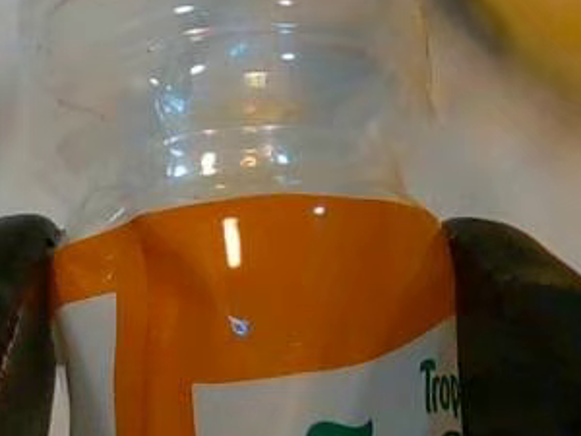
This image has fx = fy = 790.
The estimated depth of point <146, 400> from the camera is 0.074 meters.
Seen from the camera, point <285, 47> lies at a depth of 0.090 meters.
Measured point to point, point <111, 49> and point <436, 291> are 0.046 meters apart.
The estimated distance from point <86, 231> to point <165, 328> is 0.016 meters.
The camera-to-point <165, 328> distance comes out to 0.075 meters.
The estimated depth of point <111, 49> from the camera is 0.092 meters.
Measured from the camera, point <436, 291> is 0.087 meters away.
